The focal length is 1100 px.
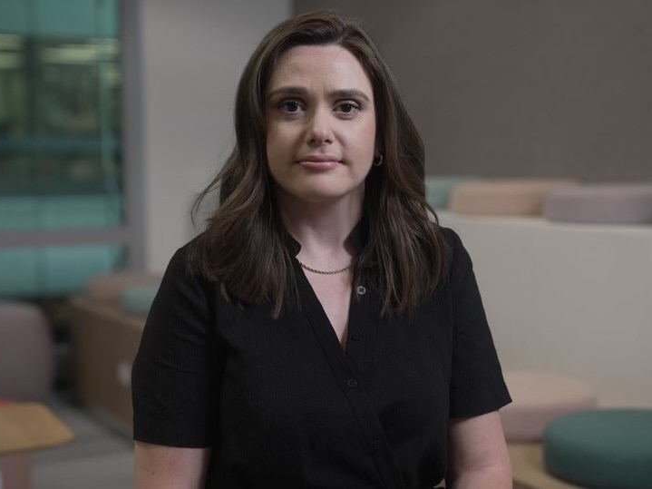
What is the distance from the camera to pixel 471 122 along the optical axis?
4.49 meters

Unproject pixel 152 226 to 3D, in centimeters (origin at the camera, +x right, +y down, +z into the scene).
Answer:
(-93, -10, 593)

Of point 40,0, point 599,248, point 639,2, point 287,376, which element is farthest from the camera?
point 40,0

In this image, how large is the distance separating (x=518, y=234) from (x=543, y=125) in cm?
93

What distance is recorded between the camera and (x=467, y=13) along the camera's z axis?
4.47 meters

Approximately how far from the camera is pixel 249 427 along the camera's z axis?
1457 mm

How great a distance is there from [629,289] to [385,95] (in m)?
1.55

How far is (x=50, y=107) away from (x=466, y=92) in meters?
2.41

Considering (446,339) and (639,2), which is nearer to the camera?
(446,339)

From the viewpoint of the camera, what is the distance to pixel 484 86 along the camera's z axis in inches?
173

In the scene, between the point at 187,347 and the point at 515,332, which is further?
the point at 515,332

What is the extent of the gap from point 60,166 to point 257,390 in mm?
4618

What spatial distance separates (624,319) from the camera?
9.52 feet

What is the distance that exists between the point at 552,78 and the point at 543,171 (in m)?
0.34

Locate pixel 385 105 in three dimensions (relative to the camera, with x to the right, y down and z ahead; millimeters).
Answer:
(85, -198, 1570)

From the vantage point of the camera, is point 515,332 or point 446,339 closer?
point 446,339

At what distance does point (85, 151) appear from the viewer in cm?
593

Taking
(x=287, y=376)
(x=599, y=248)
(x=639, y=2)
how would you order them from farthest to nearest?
(x=639, y=2) > (x=599, y=248) > (x=287, y=376)

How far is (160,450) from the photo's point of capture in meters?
1.50

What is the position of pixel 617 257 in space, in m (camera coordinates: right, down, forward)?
(0.77, 0.03, 2.92)

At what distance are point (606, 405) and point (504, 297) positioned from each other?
58cm

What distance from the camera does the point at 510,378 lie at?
9.04 ft

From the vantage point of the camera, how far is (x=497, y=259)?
332 cm
